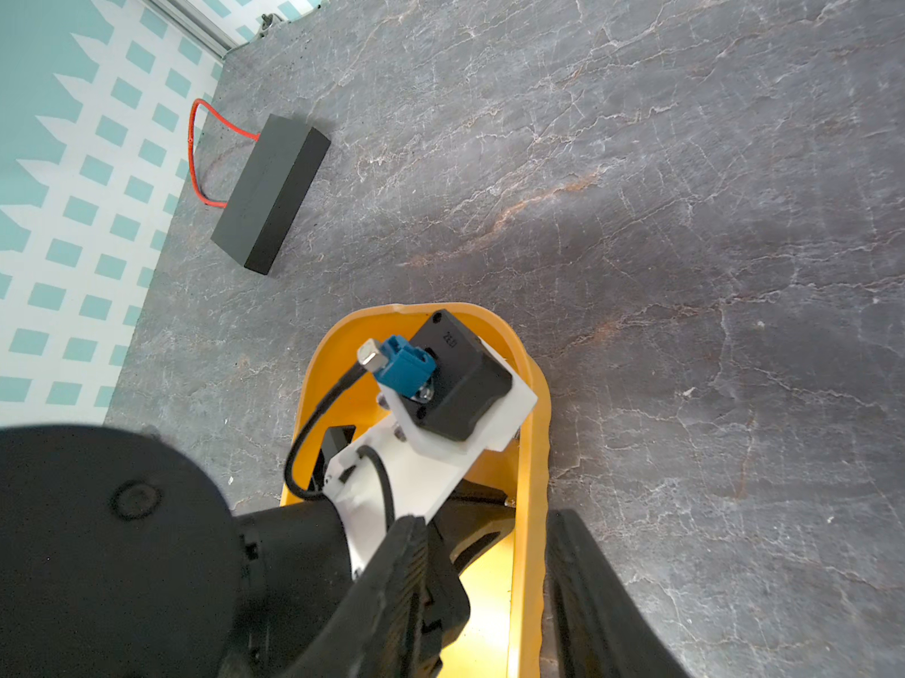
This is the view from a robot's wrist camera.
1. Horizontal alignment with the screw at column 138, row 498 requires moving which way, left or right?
left
